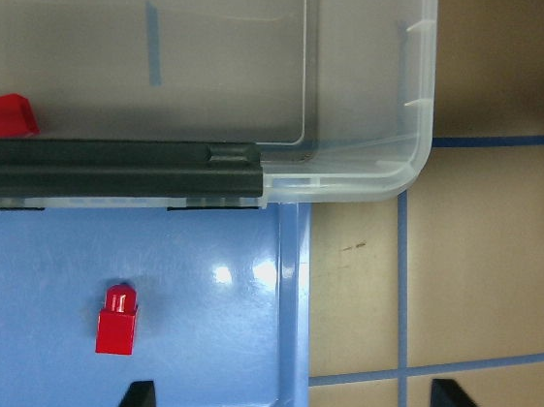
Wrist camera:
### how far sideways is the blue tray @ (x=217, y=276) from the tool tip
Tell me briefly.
For the blue tray: 5.4 cm to the left.

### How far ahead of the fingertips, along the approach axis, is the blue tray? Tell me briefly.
It's 27.0 cm.

